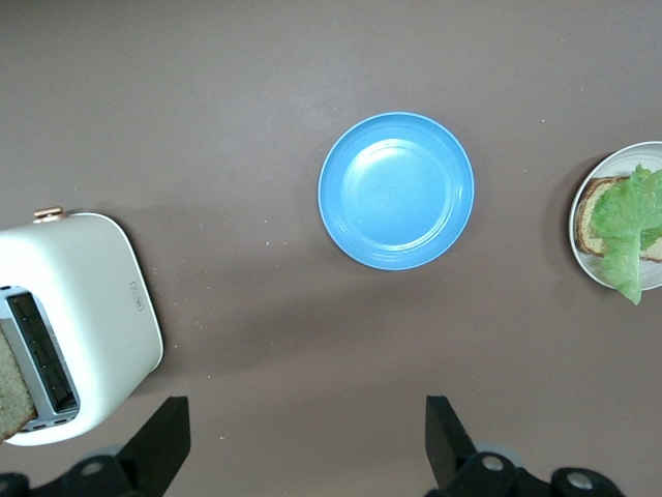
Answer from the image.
which way from the toaster is the gripper in the image, left or right?
=> Right
With the blue plate near (396, 178) as the fixed target, is the toaster moved down or up in the image?
=> Up
State whether the gripper appears to the left or right of the blue plate near (396, 178) in the photo.
=> Left
Is a 170 millimetres forward movement of the gripper going to undershoot the toaster with the fingertips?
=> Yes
